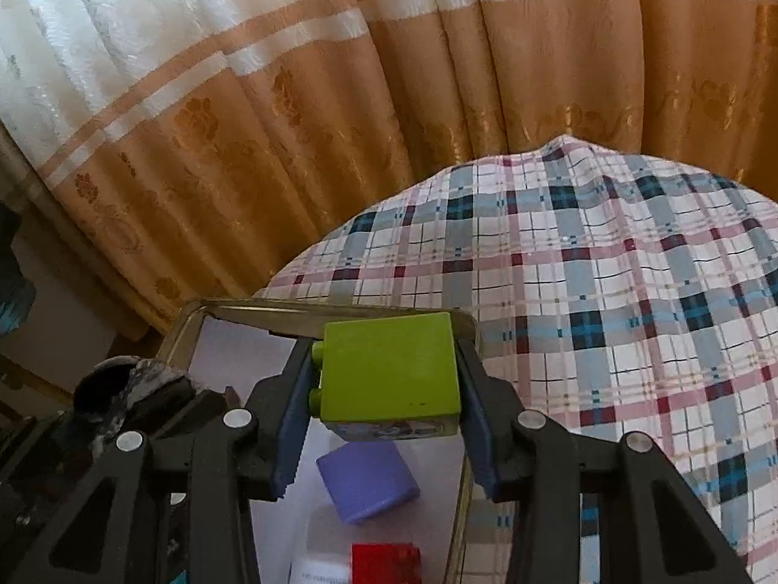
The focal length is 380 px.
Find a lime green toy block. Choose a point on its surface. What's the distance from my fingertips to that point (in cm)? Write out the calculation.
Where the fingertips would meet: pixel (384, 353), depth ~ 12.9 cm
Lime green toy block: pixel (389, 373), depth ~ 9.6 cm
Ahead = object depth - fingertip depth = 9.6 - 12.9 = -3.3 cm
Right of the fingertips ~ 0.1 cm
Down from the fingertips ~ -0.4 cm
Distance = sqrt(ahead**2 + right**2 + down**2) = sqrt((-3.3)**2 + 0.1**2 + (-0.4)**2) = 3.3 cm
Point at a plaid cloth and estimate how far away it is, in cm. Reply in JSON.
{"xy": [651, 318], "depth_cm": 17.8}
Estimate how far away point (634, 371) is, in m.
0.167
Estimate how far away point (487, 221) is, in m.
0.264
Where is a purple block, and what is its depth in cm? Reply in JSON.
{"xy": [367, 479], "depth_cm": 15.3}
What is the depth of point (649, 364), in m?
0.164
